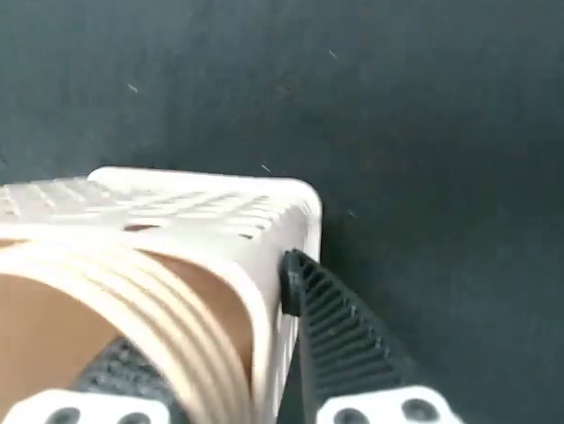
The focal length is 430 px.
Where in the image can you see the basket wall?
(199, 201)

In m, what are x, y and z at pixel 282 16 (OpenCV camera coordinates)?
(0.000, -0.110, 0.243)

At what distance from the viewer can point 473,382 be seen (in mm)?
245

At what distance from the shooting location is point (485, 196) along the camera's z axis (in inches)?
9.10

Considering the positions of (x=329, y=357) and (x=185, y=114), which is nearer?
(x=329, y=357)

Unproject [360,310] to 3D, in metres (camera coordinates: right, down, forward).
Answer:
(0.019, 0.024, 0.107)

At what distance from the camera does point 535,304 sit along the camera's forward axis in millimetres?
233

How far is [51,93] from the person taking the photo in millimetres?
278

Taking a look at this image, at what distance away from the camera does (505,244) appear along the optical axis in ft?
0.762

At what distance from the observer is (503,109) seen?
0.736 feet

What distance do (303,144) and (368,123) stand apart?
0.038 metres

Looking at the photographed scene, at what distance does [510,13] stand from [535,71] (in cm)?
3.2

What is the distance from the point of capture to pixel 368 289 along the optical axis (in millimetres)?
251

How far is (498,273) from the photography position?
0.771 feet

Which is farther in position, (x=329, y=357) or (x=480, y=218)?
(x=480, y=218)

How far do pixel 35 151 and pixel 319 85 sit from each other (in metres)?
0.192

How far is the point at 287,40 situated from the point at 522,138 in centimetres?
13.6

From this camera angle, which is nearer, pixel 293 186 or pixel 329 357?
pixel 329 357
